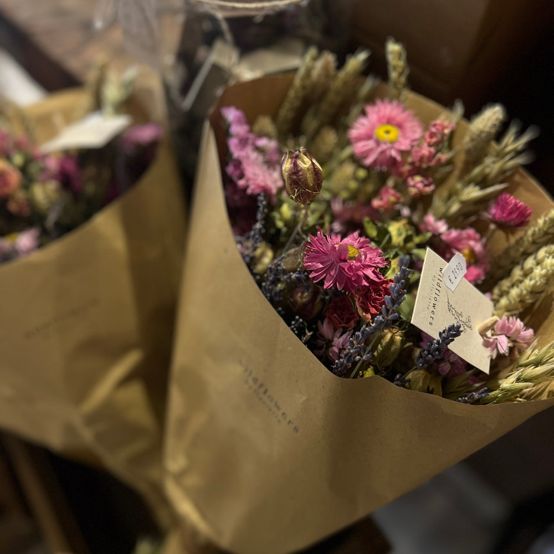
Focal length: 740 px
Checking: how far is the paper price tag at pixel (451, 310) from my camera right now? I need it in centimetres. Tell me briefly. Answer: That's 37.4 cm.
How far does the camera sit from the pink daisy-like dried flower at pixel (342, 261)? I need it in centimetres. Tell me briefly. Answer: Depth: 35.7 cm.
Let me know the depth of the dried purple flower spike at pixel (437, 346). I need it in centimetres. Tell me briefly. Answer: Estimated at 35.8 cm.
How far would I have to move to get from the dried lavender sprig at pixel (374, 327) to the paper price tag at pixel (451, 310) in a straight line? I need it in centimetres. Tell me briefly. Answer: My estimate is 4.8 cm.
What's the depth to the nigella seed pod at pixel (301, 175)? I need it in centimetres. Tell me briefly. Answer: Close to 34.5 cm.
